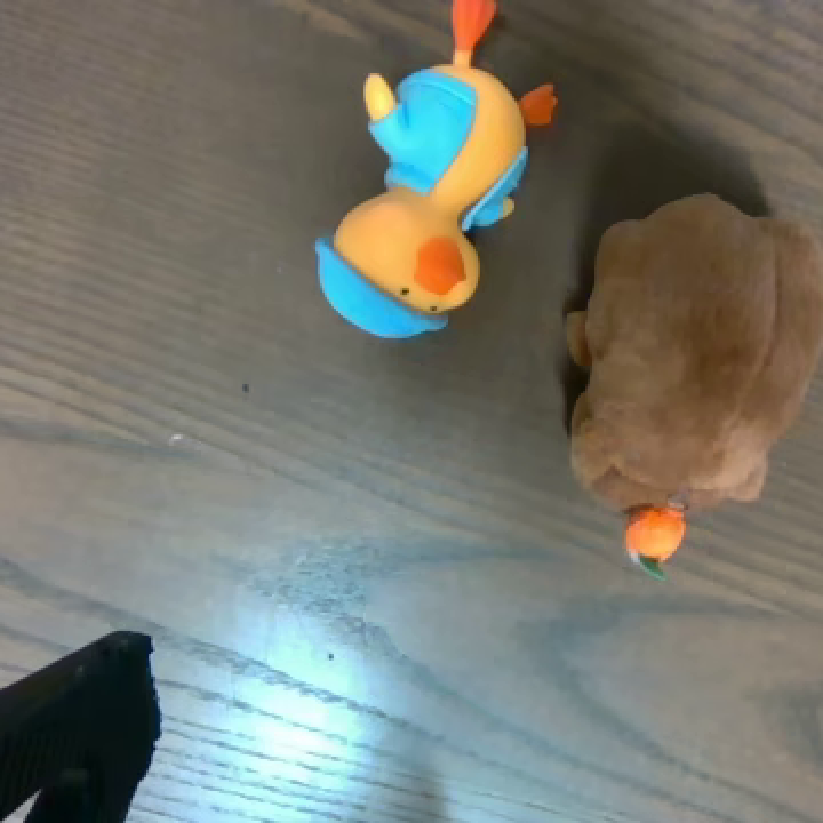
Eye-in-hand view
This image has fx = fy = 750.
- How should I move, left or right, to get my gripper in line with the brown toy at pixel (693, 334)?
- It's right for the brown toy at pixel (693, 334).
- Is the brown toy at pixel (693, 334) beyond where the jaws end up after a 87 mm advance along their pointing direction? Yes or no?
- yes
